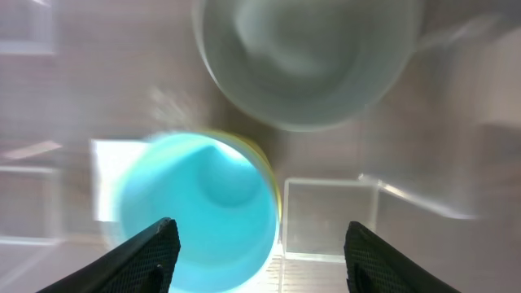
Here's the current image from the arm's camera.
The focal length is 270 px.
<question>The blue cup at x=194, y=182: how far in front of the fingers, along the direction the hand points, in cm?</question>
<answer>11.1</answer>
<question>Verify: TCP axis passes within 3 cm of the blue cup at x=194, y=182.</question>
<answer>No</answer>
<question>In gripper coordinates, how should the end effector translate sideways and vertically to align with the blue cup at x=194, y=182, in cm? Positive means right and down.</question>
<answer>[-5.3, 4.6]</answer>
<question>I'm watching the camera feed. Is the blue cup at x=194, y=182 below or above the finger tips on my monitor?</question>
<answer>Above</answer>
